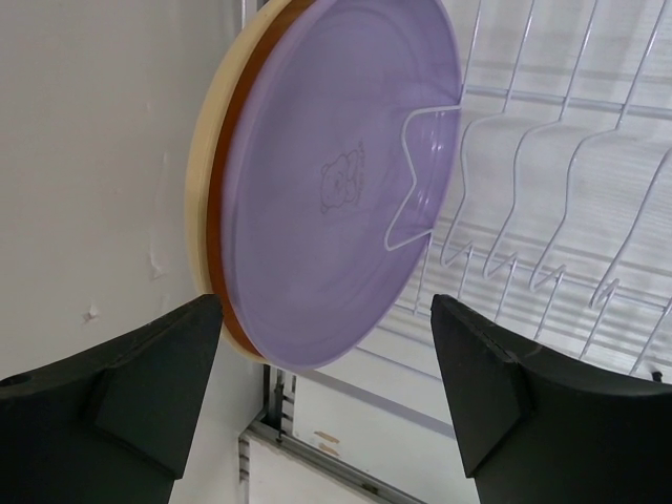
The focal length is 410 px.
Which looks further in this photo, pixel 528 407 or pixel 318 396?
pixel 318 396

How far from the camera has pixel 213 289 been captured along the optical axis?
6.19 inches

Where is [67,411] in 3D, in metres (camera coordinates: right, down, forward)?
(-0.045, 0.026, 0.068)

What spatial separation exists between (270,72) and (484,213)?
0.693ft

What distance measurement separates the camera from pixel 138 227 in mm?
301

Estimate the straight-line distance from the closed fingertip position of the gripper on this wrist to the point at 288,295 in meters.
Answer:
0.065

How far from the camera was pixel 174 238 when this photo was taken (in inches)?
13.33

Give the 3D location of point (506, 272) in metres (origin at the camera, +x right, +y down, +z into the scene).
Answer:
(0.126, 0.011, 0.309)

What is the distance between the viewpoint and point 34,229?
234mm

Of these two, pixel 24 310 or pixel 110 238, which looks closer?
pixel 24 310

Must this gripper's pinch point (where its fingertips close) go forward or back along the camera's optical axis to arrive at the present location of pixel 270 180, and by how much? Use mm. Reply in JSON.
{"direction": "forward", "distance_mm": 24}

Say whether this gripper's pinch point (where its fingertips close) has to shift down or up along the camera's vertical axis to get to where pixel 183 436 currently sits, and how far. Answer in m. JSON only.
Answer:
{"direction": "down", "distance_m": 0.034}

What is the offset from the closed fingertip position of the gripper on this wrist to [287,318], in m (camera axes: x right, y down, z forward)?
(-0.021, 0.015, 0.062)

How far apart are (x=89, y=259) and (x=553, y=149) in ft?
1.034

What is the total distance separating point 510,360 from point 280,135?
126mm

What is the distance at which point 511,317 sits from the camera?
0.319 meters

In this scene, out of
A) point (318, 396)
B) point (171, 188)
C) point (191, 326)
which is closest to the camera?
point (191, 326)

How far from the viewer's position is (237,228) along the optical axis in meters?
0.147

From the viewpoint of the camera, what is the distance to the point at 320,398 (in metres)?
0.448

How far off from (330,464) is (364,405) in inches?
4.63

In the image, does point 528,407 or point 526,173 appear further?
point 526,173

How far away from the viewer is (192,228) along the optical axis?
0.147 m

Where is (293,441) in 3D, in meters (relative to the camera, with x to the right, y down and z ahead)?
(-0.057, 0.229, 0.509)

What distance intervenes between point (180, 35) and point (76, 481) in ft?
1.004

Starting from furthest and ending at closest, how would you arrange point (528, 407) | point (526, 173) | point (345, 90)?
point (526, 173) > point (345, 90) > point (528, 407)

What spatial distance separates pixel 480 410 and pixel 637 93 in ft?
0.783

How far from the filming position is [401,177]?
265 mm
